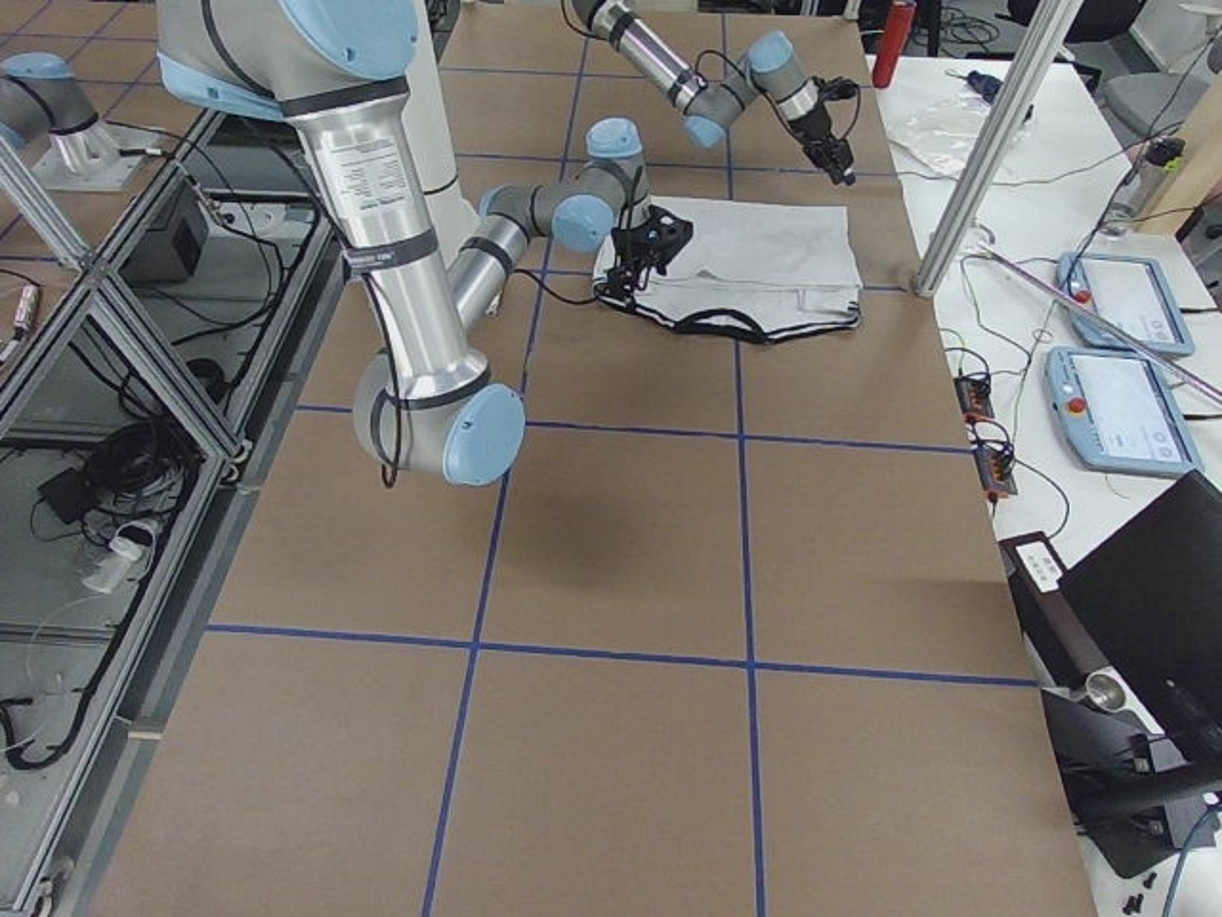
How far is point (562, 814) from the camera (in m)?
0.897
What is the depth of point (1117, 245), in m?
1.702
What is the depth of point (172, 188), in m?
1.789
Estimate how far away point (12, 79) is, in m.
1.506
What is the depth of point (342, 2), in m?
0.559
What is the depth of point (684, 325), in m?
1.380
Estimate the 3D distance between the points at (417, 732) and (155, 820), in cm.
33.2
